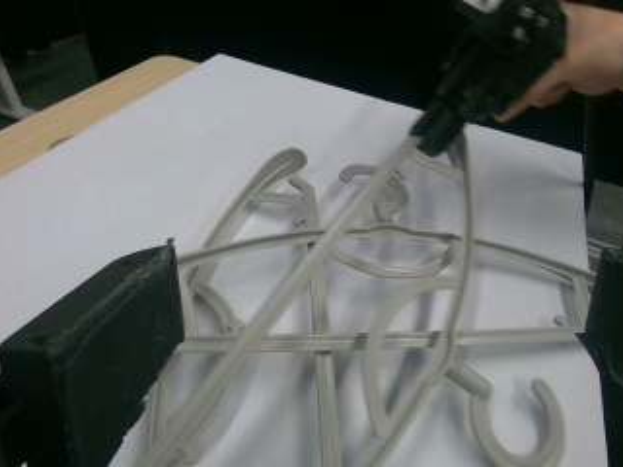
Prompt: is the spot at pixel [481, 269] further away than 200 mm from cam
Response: yes

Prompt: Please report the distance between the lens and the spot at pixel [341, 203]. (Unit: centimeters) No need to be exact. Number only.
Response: 39

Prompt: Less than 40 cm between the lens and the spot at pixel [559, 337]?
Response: yes

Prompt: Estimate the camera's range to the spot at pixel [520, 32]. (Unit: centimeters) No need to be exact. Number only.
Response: 28

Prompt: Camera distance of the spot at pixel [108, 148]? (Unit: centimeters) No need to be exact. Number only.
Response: 43

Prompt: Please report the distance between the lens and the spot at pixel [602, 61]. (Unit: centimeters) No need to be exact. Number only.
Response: 29

